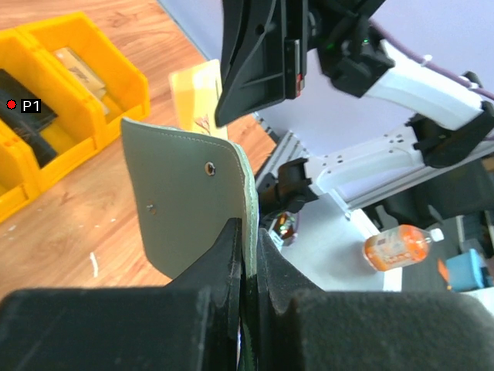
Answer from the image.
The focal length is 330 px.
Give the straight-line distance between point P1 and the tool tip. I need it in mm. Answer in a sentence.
The distance separating point P1 from the fingertips is 436 mm.
